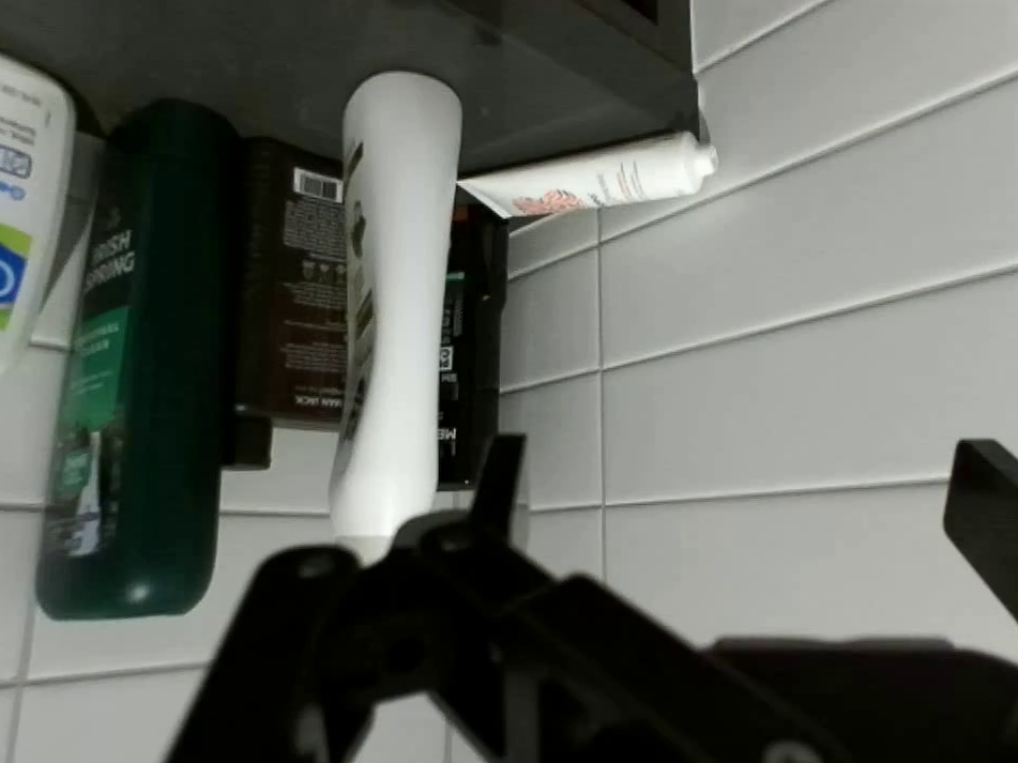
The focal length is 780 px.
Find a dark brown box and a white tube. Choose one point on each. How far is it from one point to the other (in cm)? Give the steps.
Dark brown box: at (295, 277), depth: about 38.4 cm
White tube: at (595, 176), depth: about 38.3 cm
Gap across the image: about 15.5 cm
Depth gap = 38.4 - 38.3 = 0.1 cm
Total distance = sqrt(gap across the image^2 + depth gap^2) = sqrt(15.5^2 + 0.1^2) = 15.5 cm
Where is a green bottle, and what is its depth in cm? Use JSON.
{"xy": [139, 363], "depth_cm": 32.1}
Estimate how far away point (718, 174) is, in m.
0.393
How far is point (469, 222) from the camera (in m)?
0.455
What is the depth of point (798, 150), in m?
0.368
